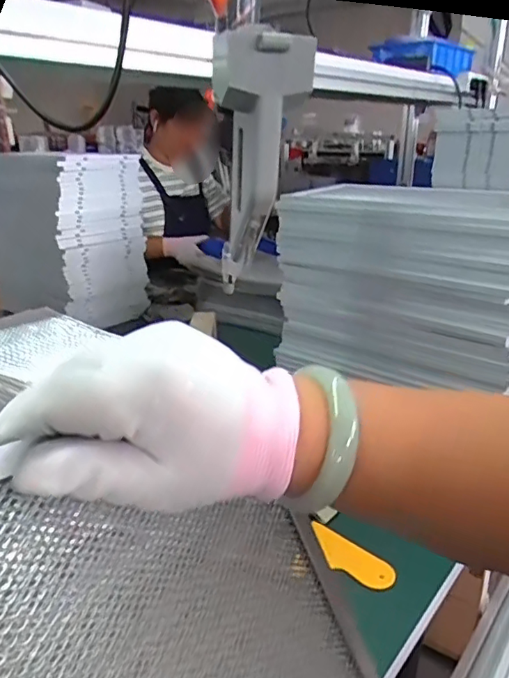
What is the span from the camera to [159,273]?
171.2 centimetres

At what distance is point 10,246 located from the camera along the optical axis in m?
1.203

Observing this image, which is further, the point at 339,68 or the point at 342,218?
the point at 339,68

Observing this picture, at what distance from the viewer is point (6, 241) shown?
1208 millimetres

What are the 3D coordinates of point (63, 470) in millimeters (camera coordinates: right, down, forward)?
(-72, 50, 203)

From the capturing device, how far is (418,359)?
0.700 metres

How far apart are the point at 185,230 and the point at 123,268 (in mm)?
551

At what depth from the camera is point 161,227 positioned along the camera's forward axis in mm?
1706

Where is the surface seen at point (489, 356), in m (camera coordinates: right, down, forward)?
(0.281, 0.020, 0.641)

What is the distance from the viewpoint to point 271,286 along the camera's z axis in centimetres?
111.6

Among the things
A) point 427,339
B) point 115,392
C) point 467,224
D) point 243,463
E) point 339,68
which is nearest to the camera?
point 115,392

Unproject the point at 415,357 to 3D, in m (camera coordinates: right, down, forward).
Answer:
(0.210, 0.024, 0.701)

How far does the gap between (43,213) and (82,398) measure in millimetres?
981

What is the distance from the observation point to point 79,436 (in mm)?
206

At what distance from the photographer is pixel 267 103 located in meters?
0.365

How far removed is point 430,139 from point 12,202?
0.941 metres

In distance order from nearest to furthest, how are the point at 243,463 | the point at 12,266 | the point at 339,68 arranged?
the point at 243,463 → the point at 12,266 → the point at 339,68

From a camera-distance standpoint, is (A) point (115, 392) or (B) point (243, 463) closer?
(A) point (115, 392)

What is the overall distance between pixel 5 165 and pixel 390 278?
84.2cm

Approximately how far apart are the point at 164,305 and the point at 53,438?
3.515 feet

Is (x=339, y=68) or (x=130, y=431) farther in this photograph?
(x=339, y=68)

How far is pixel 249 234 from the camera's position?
1.445ft

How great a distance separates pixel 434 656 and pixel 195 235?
130.0 centimetres
